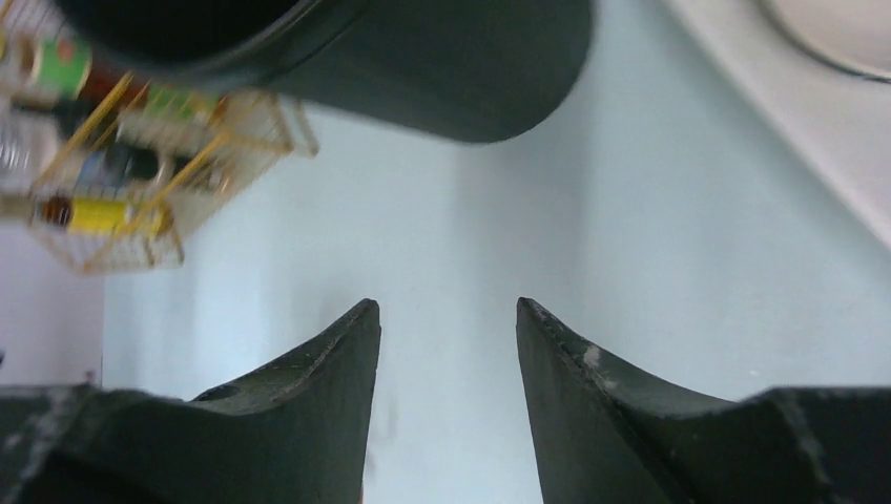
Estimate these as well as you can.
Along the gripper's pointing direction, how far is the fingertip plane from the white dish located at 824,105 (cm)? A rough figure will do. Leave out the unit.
18
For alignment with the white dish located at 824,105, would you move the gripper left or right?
right
